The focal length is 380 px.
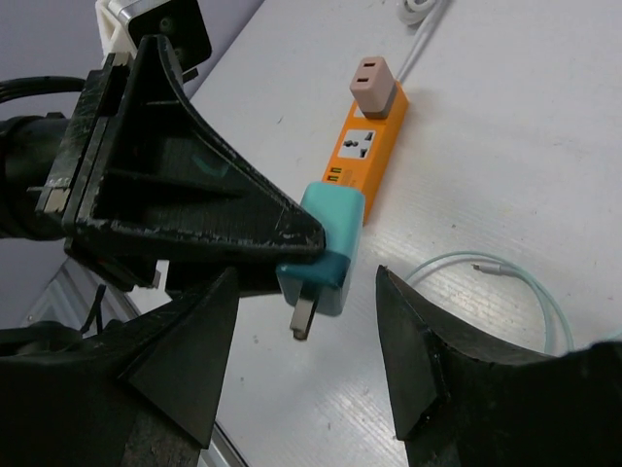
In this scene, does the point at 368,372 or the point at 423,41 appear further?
the point at 423,41

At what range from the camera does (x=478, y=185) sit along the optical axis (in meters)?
0.343

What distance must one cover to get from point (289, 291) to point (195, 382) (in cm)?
5.9

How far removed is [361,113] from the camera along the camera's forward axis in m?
0.402

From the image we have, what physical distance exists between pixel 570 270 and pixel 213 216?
0.889ft

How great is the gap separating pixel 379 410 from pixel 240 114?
1.416ft

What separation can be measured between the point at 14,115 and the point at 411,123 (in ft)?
1.648

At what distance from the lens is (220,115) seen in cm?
57.8

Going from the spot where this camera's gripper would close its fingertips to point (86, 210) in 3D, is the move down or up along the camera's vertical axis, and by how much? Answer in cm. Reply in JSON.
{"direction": "up", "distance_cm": 2.5}

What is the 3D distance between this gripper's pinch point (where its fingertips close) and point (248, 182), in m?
0.044

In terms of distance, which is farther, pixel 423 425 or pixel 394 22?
pixel 394 22

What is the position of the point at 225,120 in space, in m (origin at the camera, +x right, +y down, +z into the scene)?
(-0.137, -0.165, 0.565)

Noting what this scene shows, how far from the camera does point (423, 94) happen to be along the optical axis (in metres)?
0.412

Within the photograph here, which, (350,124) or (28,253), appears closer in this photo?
(350,124)

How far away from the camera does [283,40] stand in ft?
1.887

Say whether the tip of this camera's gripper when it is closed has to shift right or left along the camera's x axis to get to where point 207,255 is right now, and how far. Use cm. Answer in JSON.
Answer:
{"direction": "left", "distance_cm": 3.5}

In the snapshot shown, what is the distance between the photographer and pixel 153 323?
3.62 inches

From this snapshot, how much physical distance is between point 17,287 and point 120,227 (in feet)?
2.017

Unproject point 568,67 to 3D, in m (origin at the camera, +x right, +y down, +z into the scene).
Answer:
(0.229, -0.150, 0.346)

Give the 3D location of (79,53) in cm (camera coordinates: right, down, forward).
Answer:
(-32.4, -24.1, 51.1)

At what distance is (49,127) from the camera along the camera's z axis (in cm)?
16.7

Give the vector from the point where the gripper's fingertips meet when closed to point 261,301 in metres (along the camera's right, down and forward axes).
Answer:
(-0.055, 0.056, 0.258)

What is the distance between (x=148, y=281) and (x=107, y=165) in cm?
6.1

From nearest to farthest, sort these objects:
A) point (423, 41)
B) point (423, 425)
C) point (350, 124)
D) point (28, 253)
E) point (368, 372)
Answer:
point (423, 425) < point (368, 372) < point (350, 124) < point (423, 41) < point (28, 253)

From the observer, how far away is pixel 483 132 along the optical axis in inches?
14.21

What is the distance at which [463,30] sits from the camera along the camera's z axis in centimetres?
42.1

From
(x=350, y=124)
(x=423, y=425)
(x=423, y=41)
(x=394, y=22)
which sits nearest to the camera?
(x=423, y=425)
